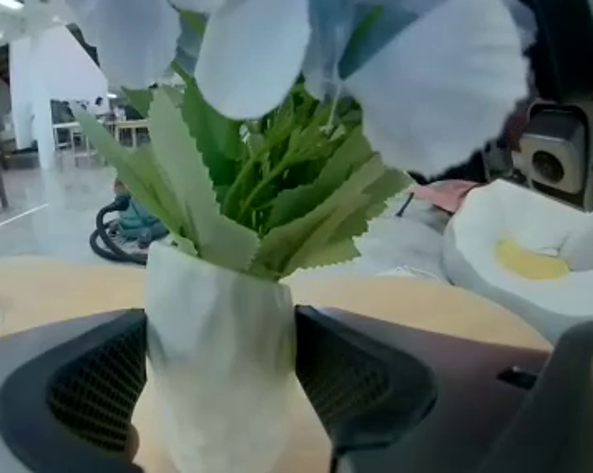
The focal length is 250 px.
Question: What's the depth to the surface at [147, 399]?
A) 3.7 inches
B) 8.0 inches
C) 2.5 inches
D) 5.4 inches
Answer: B

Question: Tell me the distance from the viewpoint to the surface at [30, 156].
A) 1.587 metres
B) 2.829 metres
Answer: B

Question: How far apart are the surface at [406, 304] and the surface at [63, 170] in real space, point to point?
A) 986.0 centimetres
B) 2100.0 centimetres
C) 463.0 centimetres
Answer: C

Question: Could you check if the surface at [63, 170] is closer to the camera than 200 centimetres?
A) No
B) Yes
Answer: A

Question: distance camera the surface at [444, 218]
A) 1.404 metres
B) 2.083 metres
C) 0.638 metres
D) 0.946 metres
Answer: B

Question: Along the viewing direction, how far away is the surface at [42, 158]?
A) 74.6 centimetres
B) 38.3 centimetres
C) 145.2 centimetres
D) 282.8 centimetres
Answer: D

